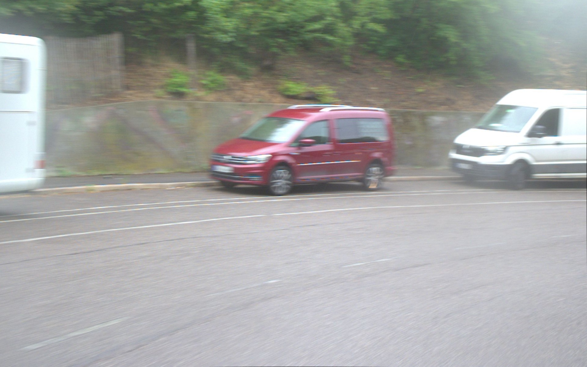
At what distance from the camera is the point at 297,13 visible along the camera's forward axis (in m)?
27.5

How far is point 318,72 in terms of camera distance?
29.7 metres

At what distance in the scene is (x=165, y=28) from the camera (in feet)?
88.1

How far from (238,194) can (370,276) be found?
957 centimetres

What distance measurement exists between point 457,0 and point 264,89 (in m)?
6.60

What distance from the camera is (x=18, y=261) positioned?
11940mm

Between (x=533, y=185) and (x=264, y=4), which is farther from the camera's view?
(x=264, y=4)

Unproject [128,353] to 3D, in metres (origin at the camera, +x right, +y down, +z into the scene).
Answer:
(-1.17, 1.23, 7.50)

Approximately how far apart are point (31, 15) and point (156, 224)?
9.24m

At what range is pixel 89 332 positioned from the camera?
8.20 meters

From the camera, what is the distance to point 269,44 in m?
28.2

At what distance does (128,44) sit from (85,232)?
1057 cm

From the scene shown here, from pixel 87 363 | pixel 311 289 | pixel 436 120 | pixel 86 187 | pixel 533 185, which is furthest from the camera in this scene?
pixel 436 120

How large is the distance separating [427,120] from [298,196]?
9.35 metres

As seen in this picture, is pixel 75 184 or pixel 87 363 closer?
pixel 87 363

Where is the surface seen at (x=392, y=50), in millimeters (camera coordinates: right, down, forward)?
(3129, -3984, 32383)

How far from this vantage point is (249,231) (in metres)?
16.1

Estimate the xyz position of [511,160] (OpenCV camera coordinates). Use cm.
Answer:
(544, -47, 2586)

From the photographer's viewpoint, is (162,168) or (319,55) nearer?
(162,168)

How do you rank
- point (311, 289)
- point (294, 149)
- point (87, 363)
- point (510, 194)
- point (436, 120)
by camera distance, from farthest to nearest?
point (436, 120)
point (510, 194)
point (294, 149)
point (311, 289)
point (87, 363)

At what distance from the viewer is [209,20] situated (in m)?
26.6

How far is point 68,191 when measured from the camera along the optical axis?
20.0 m

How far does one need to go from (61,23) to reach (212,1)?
3.99 meters
